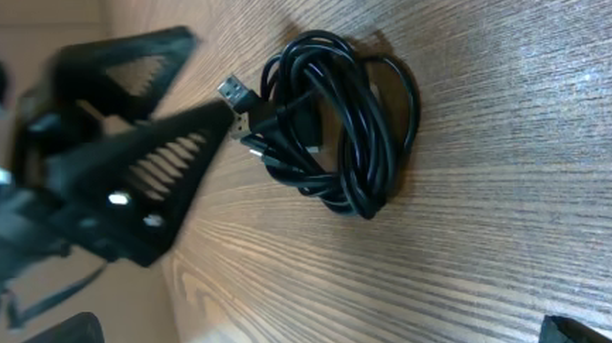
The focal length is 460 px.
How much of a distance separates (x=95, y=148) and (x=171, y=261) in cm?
67.1

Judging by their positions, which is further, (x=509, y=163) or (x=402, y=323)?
(x=402, y=323)

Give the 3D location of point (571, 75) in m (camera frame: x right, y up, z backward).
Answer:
(0.076, 0.028, -0.127)

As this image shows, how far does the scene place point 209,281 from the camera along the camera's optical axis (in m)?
0.587

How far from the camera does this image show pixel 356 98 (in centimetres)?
20.0

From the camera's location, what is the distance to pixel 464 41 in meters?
0.158

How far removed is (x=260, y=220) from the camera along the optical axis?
0.376 meters

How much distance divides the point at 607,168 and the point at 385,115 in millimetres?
92

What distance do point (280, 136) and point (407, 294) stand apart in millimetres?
101

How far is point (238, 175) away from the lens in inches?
15.82

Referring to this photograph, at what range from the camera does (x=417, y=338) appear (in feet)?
0.720

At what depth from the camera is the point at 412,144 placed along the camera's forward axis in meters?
0.193

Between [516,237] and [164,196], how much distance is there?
150mm

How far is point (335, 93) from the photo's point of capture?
0.204 m

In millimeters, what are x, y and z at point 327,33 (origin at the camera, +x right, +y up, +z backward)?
(10, 65, -213)

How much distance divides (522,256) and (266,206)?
23.0cm

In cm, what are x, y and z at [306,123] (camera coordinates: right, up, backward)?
(0.0, 2.5, -24.2)

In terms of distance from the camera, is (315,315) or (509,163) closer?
(509,163)

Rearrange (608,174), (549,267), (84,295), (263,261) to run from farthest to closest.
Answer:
(84,295) > (263,261) > (549,267) > (608,174)

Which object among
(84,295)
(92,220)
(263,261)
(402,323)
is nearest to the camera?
(92,220)

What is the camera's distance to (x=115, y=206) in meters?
0.201

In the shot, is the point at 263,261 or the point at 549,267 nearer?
the point at 549,267

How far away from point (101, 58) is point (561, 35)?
23.9 cm
